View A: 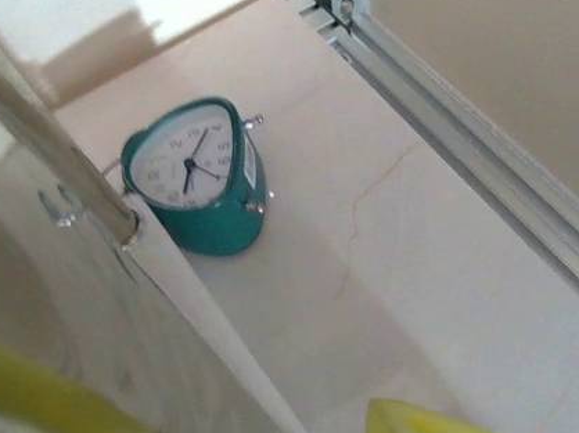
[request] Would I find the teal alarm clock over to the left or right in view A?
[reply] left
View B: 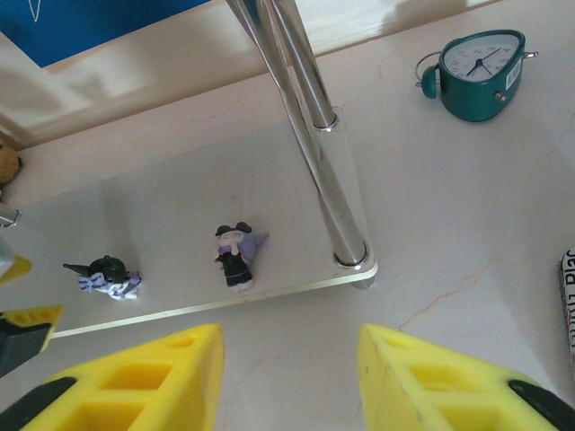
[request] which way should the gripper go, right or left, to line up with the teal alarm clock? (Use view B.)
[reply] right
